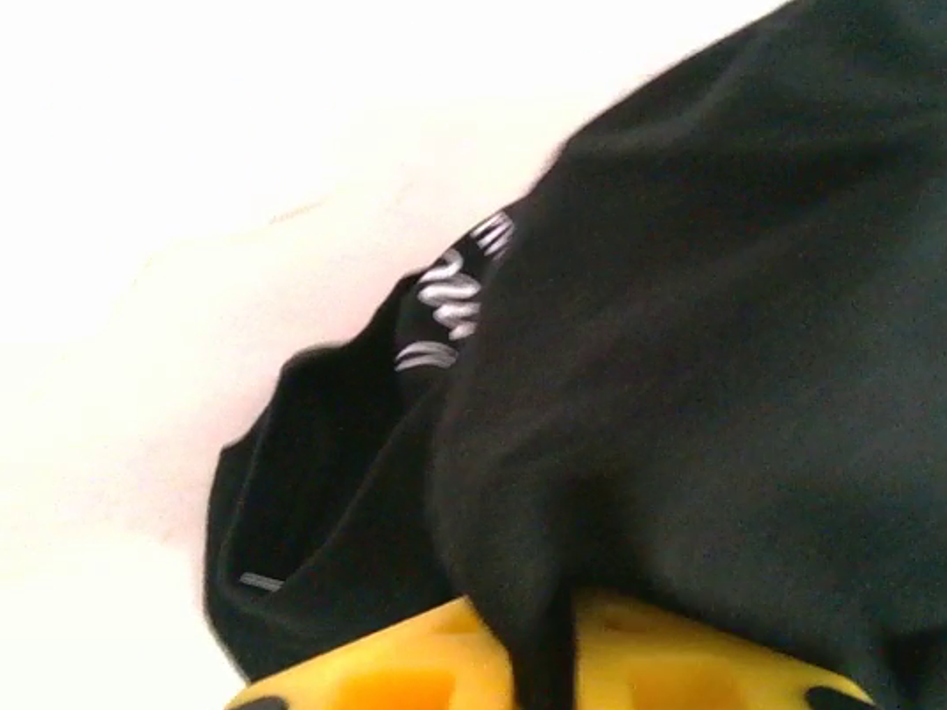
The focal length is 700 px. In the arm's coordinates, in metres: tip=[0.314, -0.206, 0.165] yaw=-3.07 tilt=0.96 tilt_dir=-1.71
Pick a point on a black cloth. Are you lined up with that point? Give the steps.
Black cloth: at (758, 377)
Spot straight below the gripper: (546, 621)
Gap right in the image ≈ 0.014 m
Gap up in the image ≈ 0.022 m
Image right, in the arm's axes = (cos(yaw), sin(yaw)) = (cos(-3.07), sin(-3.07)) = (-0.997, -0.072)
Image up, in the arm's axes = (-sin(yaw), cos(yaw)) = (0.072, -0.997)
Move = gap right · image right + gap up · image up = 0.014 · (-0.997, -0.072) + 0.022 · (0.072, -0.997) = (-0.012, -0.023) m
Target = tip + move = (0.314, -0.206) + (-0.012, -0.023) = (0.302, -0.229) m
Length of the move = √((-0.012)² + (-0.023)²) = 0.026 m
Lined up (within 0.02 m)? 0.026 ≥ 0.02, so no
